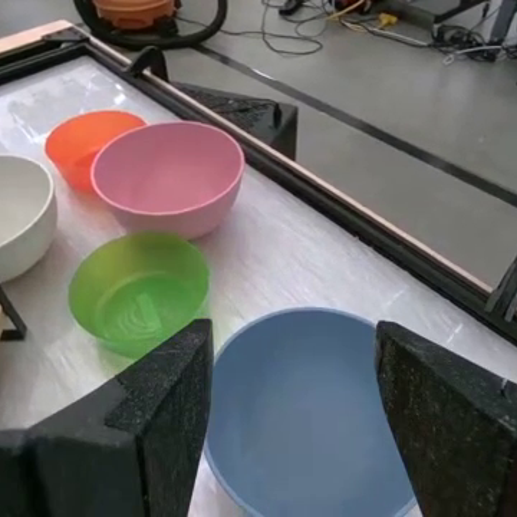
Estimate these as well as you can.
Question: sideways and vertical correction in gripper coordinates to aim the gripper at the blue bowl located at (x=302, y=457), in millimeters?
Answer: right: 23, down: 187

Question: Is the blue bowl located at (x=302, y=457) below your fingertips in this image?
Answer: yes

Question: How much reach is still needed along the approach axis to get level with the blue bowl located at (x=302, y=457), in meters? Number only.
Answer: 0.16

